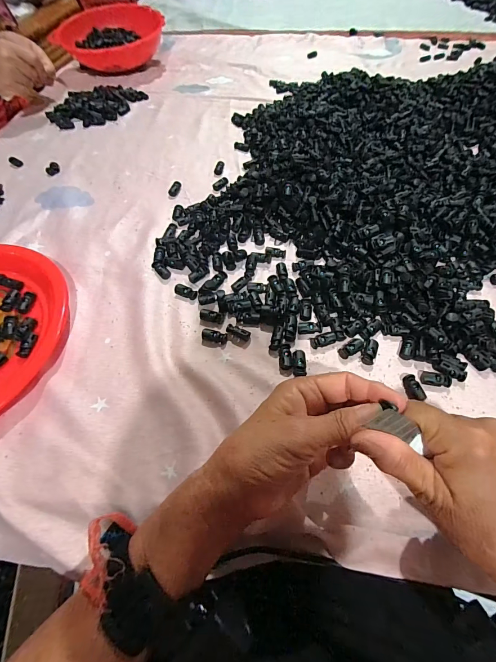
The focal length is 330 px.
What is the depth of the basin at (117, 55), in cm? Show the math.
Endpoints: (49, 36), (162, 36)
Real size ≈ 27.0 cm
Apparent size = 162 − 49 = 113 px
Distance = focal length × real size ÷ apparent size = 330 × 27.0 ÷ 113 = 78.8 cm
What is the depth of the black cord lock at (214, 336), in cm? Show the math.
Endpoints: (201, 333), (227, 339)
Real size ≈ 3.0 cm
Apparent size = √((227 − 201)² + (339 − 333)²) = 27 px
Distance = focal length × real size ÷ apparent size = 330 × 3.0 ÷ 27 = 36.7 cm
